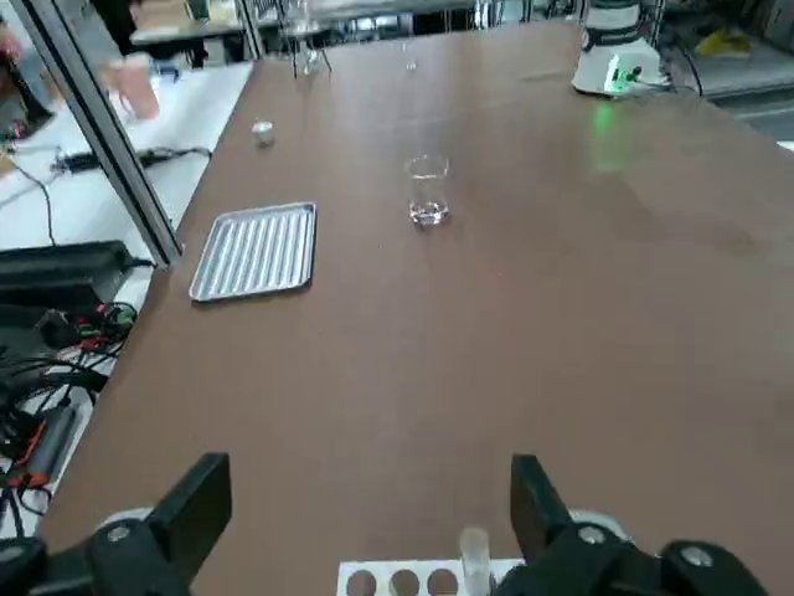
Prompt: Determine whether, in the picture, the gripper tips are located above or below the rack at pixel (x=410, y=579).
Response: above

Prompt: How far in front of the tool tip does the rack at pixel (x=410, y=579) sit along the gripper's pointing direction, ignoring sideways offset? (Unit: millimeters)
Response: 190

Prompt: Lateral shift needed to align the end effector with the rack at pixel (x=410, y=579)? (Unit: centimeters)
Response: right 1.3

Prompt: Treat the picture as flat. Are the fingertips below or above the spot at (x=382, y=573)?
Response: above

